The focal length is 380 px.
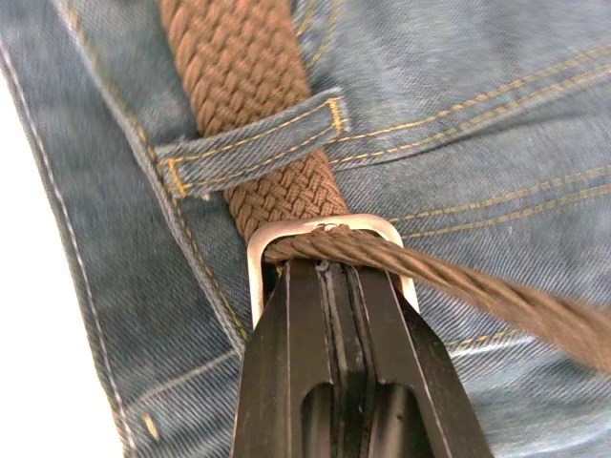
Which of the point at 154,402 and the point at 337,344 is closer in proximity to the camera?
the point at 337,344

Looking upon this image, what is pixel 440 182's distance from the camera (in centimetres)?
11.1

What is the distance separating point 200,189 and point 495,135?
91mm

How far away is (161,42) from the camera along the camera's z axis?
0.10 meters

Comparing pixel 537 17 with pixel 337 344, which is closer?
pixel 337 344

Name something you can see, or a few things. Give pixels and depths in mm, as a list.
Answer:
- buckle [255,271]: 85 mm
- denim shorts [496,104]: 117 mm

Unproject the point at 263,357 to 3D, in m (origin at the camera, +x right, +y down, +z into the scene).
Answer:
(-0.007, 0.021, 0.060)

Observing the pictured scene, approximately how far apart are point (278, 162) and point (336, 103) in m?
0.02

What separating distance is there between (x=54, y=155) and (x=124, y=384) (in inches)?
2.54

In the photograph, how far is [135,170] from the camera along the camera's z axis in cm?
10.1

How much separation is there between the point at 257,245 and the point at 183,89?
4.9cm

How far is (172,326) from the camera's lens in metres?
0.10

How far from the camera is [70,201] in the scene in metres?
0.10

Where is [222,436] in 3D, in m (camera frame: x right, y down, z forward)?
(-0.021, 0.055, 0.096)

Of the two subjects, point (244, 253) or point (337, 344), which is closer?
point (337, 344)

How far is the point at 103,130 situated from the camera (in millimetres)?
103

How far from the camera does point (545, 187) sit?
0.11 m

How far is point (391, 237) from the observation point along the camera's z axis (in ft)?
0.29
